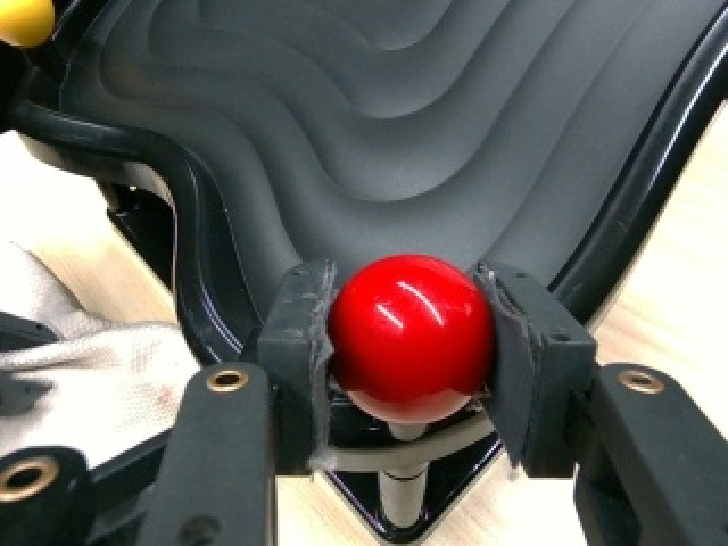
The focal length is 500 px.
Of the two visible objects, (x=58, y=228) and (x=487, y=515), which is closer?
(x=487, y=515)

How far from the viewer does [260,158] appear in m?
0.19

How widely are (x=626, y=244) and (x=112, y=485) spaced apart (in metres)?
0.13

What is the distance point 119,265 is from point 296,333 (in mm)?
265

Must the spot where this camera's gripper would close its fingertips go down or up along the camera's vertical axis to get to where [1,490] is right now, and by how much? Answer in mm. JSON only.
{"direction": "down", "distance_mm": 17}

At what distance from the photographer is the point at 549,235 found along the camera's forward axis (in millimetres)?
139

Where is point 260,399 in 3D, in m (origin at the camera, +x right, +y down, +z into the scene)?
(-0.014, 0.017, 0.065)

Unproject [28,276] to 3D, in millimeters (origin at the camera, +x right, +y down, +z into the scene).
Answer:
(-204, 2, 297)

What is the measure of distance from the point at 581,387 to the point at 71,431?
0.790 ft

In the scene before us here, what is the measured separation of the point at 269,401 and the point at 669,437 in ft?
0.16

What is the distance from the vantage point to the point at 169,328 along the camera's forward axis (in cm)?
26.5

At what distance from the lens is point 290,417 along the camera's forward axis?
0.07 meters

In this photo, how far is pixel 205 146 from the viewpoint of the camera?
204 mm

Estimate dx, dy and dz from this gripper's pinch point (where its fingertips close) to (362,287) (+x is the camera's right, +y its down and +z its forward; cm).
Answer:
(-0.8, -0.4, -2.1)

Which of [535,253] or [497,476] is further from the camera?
[497,476]

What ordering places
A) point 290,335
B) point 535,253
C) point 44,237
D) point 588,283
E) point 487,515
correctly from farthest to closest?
point 44,237, point 487,515, point 535,253, point 588,283, point 290,335

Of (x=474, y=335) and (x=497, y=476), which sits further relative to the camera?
(x=497, y=476)

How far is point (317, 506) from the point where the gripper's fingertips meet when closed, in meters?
0.13

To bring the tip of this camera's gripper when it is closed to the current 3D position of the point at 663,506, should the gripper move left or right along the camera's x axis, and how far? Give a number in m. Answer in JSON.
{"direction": "right", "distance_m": 0.022}

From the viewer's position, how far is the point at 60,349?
0.26 metres

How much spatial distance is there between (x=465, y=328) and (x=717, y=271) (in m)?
0.26

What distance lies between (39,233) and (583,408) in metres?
0.35

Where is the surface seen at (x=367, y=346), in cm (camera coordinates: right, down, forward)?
(0.1, 1.3, 8.7)

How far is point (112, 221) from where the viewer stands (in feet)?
1.04

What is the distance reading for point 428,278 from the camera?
91 millimetres

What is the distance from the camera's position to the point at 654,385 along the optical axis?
69 mm

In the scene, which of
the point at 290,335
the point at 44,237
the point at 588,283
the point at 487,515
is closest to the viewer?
the point at 290,335
